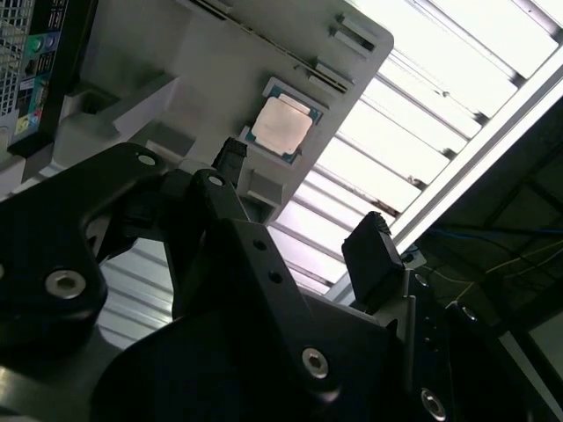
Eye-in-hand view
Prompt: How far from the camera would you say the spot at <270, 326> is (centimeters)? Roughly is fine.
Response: Along the camera's viewing axis, the spot at <270, 326> is 7 cm out.

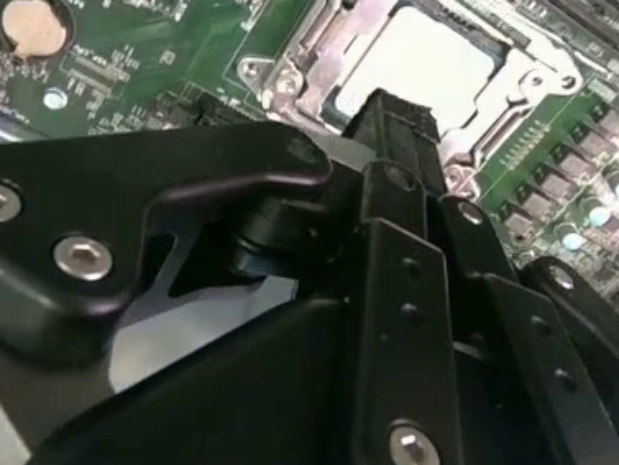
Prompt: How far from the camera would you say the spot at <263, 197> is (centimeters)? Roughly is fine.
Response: Along the camera's viewing axis, the spot at <263, 197> is 11 cm out.

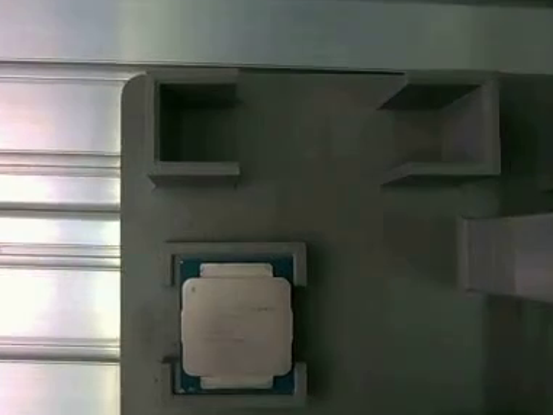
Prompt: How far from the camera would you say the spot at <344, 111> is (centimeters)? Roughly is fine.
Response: Along the camera's viewing axis, the spot at <344, 111> is 25 cm out.

